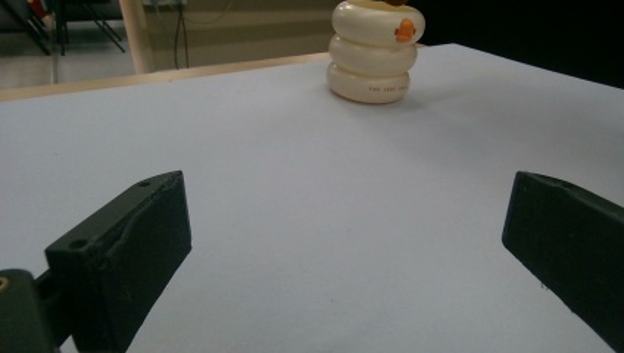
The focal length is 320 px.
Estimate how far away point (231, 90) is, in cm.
38.3
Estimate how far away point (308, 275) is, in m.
0.176
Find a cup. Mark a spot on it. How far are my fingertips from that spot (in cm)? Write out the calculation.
Where the fingertips would meet: at (340, 182), depth ≈ 11.2 cm
Cup: at (377, 50), depth ≈ 34.2 cm
Ahead = object depth - fingertip depth = 34.2 - 11.2 = 23.0 cm
Right of the fingertips ≈ 6.0 cm
Down from the fingertips ≈ -13.7 cm
Distance = √(ahead² + right² + down²) = √(23.0² + 6.0² + (-13.7)²) = 27.4 cm
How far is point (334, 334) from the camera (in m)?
0.150
